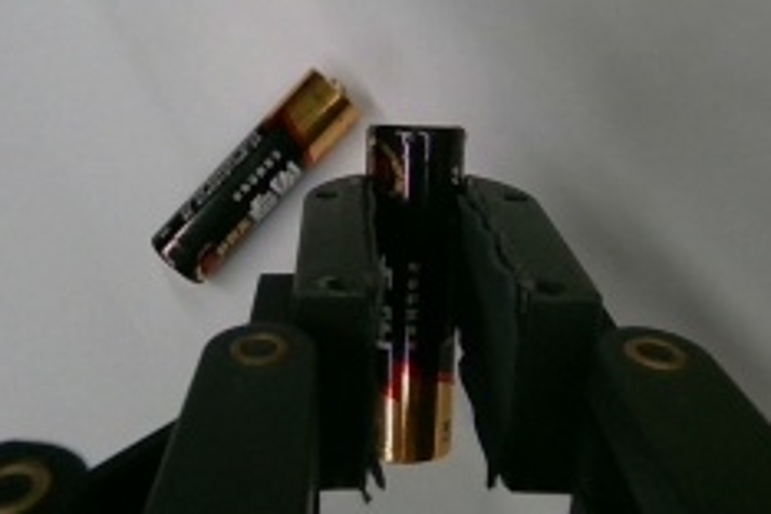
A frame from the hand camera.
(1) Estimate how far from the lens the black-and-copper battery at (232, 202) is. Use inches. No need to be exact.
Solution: Depth: 6 in.
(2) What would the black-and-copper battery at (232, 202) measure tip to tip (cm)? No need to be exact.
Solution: around 5 cm
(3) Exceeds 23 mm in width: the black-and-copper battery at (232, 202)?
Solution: no
